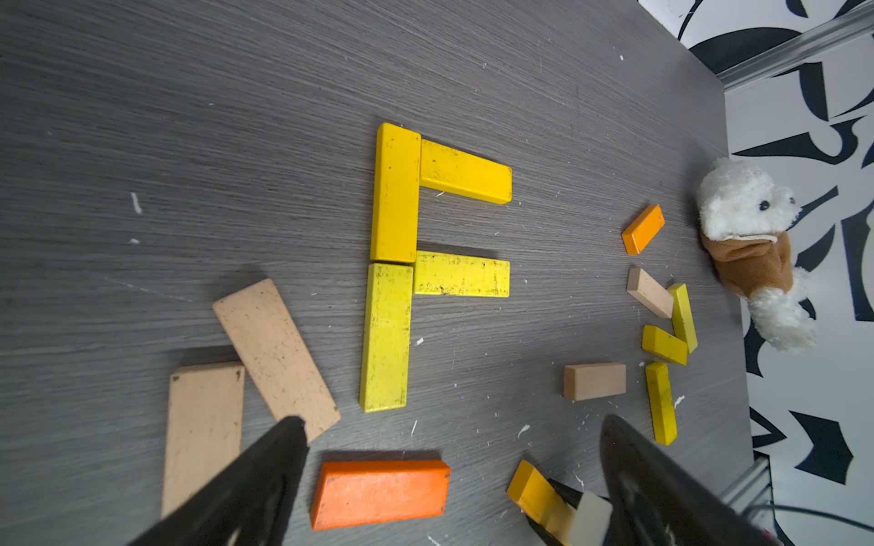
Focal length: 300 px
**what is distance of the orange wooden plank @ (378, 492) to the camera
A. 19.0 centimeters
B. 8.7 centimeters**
A

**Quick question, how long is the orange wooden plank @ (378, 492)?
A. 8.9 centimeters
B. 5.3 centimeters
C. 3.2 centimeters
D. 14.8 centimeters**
A

